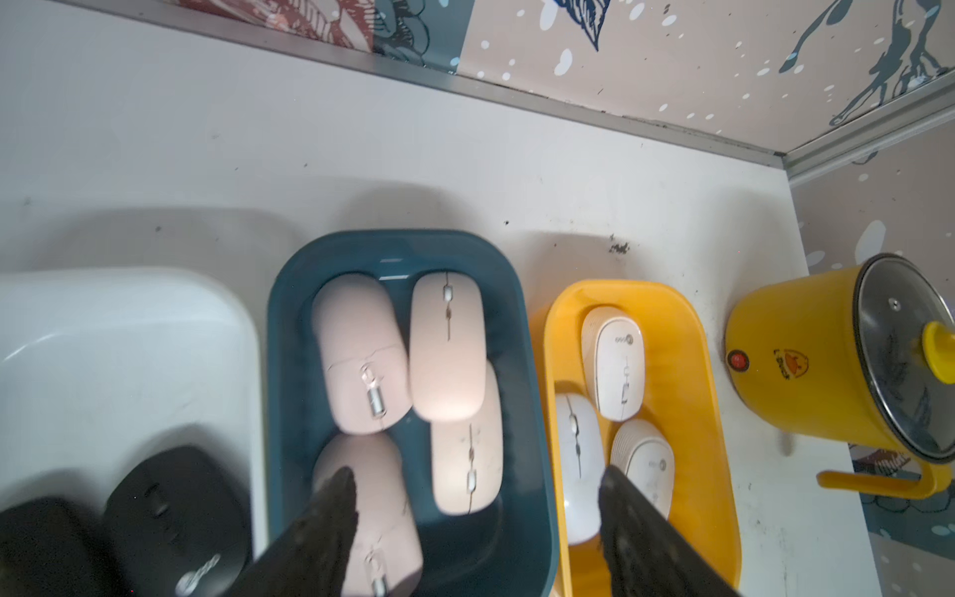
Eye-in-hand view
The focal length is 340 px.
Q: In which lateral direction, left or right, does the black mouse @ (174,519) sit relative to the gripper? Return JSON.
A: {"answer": "left"}
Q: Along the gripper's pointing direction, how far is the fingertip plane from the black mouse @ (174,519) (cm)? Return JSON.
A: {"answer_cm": 5.2}
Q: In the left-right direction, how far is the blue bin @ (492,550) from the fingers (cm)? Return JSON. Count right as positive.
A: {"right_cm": 1.4}
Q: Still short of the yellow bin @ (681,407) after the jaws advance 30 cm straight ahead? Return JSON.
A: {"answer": false}
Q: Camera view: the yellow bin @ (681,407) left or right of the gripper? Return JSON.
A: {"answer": "right"}
